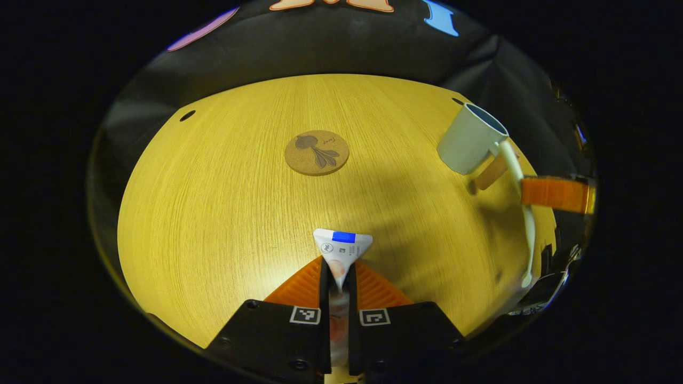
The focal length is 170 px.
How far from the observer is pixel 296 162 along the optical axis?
196 millimetres

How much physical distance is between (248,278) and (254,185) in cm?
11.6

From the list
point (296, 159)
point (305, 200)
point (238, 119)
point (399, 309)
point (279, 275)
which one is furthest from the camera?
point (238, 119)

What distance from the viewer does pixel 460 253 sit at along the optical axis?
0.497 feet

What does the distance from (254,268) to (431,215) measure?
0.197m

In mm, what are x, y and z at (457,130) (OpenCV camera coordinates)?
(153, -98, 173)

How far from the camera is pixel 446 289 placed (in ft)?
0.427

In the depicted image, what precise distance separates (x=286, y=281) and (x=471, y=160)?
0.263 metres

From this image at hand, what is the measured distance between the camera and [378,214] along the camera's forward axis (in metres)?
0.172

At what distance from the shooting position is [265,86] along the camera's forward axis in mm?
341

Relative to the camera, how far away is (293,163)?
0.195m

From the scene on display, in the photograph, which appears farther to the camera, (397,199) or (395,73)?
(395,73)

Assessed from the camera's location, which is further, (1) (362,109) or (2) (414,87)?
(2) (414,87)

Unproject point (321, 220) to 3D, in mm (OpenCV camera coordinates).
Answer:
(-20, 27, 165)

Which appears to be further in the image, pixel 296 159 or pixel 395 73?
pixel 395 73

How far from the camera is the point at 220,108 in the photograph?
276 millimetres

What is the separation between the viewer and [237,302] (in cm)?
11.1

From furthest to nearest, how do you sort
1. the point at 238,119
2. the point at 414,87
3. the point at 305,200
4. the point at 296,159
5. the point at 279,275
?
the point at 414,87 > the point at 238,119 > the point at 296,159 > the point at 305,200 > the point at 279,275

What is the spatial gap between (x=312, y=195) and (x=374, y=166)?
0.086m

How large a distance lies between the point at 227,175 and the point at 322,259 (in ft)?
0.555

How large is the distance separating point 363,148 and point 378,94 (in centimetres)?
23.1

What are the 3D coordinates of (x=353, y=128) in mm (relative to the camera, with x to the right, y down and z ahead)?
(17, -118, 244)

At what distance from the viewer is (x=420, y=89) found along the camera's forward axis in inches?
15.99
